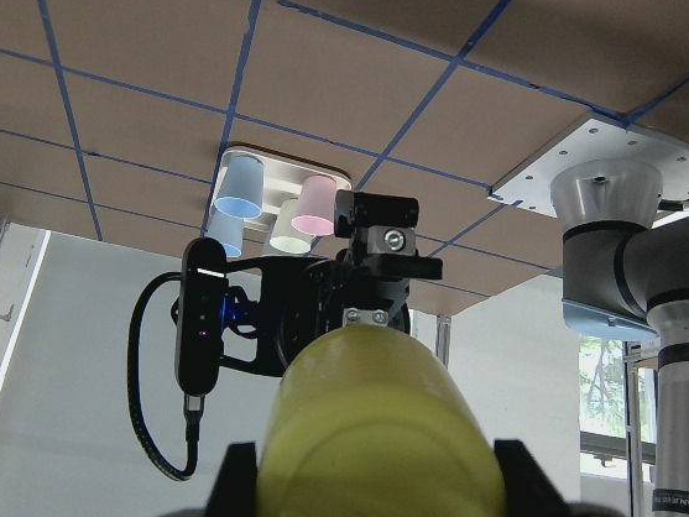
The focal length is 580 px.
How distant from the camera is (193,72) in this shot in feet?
2.465

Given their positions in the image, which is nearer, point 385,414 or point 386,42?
point 385,414

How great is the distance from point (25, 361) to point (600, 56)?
2.243 meters

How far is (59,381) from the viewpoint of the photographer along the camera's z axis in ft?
7.190

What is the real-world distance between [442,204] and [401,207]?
796 millimetres

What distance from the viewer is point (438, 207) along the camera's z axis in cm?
103.2

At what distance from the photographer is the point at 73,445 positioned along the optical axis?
214.8 centimetres

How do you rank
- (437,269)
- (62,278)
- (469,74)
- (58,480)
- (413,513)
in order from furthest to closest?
(62,278)
(58,480)
(469,74)
(437,269)
(413,513)

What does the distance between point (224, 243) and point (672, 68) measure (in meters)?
0.767

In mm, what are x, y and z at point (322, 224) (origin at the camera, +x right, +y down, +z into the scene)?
(-37, -56, 947)

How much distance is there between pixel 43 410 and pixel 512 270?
6.013 feet

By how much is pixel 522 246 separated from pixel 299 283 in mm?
917

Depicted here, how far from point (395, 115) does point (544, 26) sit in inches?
9.20

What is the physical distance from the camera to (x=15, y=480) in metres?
2.070

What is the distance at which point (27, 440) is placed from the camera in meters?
2.113

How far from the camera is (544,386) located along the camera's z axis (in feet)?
9.263

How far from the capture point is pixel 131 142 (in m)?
0.945

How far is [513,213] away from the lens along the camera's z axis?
101.9 centimetres

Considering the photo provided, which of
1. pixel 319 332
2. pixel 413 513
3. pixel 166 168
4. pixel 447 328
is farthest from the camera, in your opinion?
pixel 447 328

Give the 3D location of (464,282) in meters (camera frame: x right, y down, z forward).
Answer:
(0.288, 0.058, 1.387)

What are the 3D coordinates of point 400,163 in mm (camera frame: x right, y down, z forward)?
(87, -148, 905)

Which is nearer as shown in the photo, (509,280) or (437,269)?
(437,269)

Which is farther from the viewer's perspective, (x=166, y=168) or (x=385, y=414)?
(x=166, y=168)
